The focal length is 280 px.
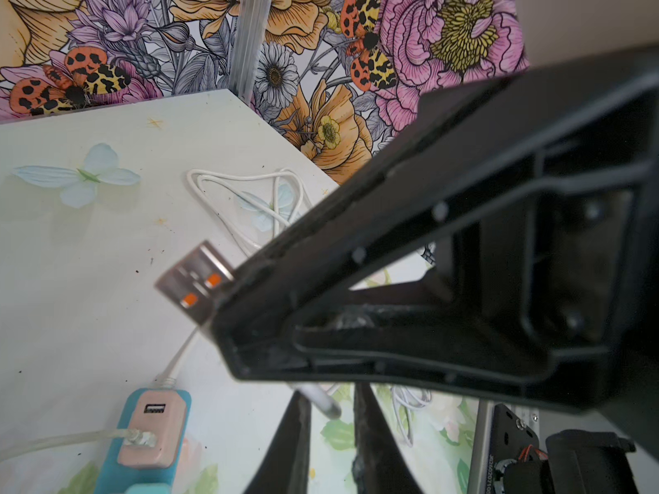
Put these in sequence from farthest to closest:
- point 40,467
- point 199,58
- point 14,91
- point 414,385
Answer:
point 199,58
point 14,91
point 40,467
point 414,385

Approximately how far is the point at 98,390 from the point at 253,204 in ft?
0.903

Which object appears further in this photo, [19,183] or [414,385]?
[19,183]

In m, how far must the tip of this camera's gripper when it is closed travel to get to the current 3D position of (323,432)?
0.249

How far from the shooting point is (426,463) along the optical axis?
32.9 cm

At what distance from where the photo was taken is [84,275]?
11.71 inches

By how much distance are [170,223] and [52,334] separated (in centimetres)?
15.7

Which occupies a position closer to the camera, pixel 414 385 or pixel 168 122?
pixel 414 385

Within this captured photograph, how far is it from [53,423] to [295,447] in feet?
0.920

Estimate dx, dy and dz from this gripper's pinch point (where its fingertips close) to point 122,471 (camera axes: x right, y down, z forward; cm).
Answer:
(-15.1, 10.4, 11.0)

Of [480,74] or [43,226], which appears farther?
[480,74]

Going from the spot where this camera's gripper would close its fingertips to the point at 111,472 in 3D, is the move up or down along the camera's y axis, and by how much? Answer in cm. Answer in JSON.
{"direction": "down", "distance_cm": 10.3}

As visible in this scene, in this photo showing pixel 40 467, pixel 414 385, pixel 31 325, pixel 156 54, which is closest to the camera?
pixel 414 385

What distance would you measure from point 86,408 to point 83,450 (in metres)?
0.029

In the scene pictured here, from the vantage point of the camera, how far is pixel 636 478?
0.767 ft

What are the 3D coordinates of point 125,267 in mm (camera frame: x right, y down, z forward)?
(-229, 22, 317)

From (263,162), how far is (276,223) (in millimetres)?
142

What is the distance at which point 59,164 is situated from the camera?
354mm

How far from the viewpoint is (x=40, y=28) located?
0.344m

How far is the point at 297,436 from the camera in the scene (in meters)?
0.072

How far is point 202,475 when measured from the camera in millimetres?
247

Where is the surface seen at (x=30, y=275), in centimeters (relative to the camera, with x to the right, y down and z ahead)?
(-29.2, 2.6, 27.9)

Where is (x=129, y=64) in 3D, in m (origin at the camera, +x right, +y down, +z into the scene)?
(-0.325, -0.279, 0.450)

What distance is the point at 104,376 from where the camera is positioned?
0.259 metres

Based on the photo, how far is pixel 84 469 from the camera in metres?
0.224

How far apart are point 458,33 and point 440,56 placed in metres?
0.034

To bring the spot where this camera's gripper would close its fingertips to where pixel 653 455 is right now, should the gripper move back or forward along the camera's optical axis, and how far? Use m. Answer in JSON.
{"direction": "back", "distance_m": 0.045}
